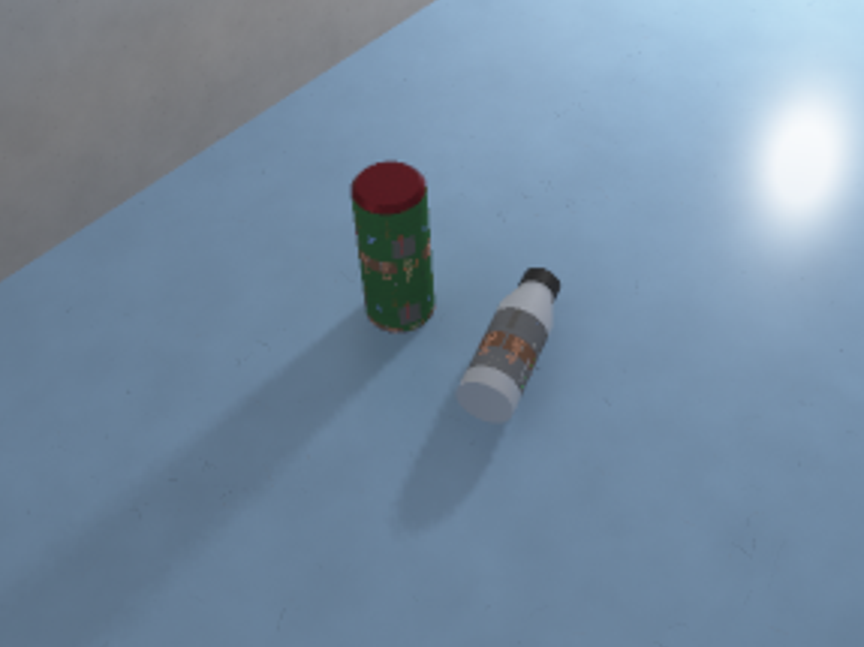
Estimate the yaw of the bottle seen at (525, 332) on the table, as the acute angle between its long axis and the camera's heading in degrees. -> 26
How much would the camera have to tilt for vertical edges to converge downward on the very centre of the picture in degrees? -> 41
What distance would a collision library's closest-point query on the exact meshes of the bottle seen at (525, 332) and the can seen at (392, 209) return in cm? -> 5.1
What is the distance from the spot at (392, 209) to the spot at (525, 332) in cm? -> 13.3
